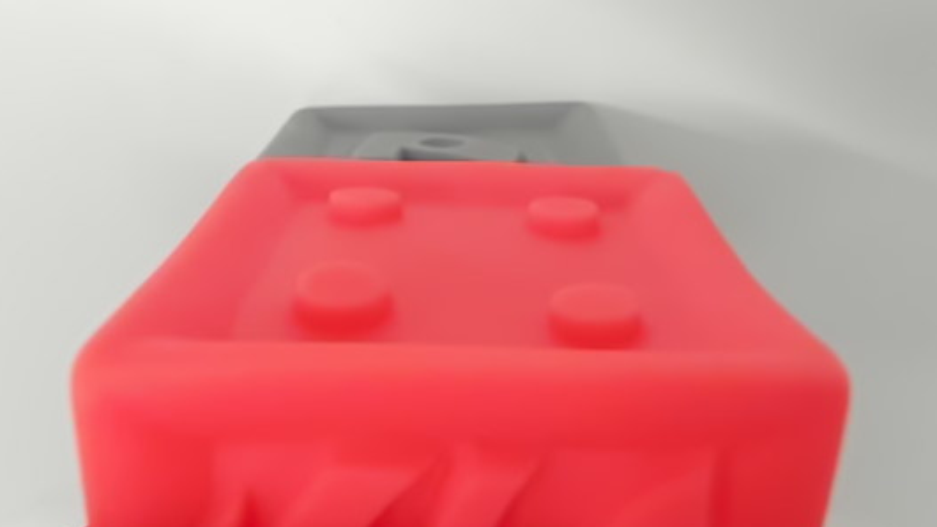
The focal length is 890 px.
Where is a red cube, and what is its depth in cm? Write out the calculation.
Pixel: (405, 386)
Opposite edges: (75, 383), (845, 383)
Span in pixels = 845 - 75 = 770 px
Real span ≈ 5.6 cm
Distance = focal length * real span / span in pixels = 890 * 5.6 / 770 = 6.5 cm
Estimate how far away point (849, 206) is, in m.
0.17
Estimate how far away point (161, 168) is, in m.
0.17
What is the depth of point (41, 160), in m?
0.17
